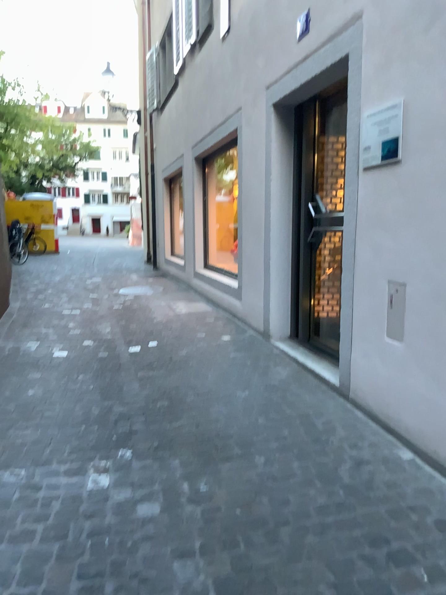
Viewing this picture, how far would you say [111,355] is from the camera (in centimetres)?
430

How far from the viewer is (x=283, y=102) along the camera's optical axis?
409 centimetres

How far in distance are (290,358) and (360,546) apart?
7.49ft

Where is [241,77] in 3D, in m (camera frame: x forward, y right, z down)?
(4.72, 0.19, -2.04)

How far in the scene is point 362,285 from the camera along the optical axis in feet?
9.40

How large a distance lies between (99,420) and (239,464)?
3.22 ft

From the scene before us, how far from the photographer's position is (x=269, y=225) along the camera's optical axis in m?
4.40

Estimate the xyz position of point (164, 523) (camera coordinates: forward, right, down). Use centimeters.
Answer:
(202, -23, 95)

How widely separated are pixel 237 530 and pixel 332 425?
1055 mm

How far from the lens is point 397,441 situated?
8.54ft

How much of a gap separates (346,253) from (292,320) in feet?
5.13

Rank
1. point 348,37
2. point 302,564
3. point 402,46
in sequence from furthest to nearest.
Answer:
point 348,37, point 402,46, point 302,564

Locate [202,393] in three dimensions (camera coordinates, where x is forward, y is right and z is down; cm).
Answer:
(340, -14, 70)

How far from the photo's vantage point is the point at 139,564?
70.6 inches

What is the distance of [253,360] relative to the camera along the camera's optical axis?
161 inches

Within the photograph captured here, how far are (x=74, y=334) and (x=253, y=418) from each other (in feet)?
8.64

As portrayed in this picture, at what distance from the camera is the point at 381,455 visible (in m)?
2.49

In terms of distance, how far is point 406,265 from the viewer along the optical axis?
2467 mm

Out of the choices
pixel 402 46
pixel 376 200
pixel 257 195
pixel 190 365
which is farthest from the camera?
pixel 257 195

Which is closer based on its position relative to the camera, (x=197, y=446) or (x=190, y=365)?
(x=197, y=446)

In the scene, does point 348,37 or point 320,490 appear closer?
point 320,490

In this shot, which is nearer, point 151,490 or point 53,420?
point 151,490

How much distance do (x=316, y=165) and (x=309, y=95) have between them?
54cm
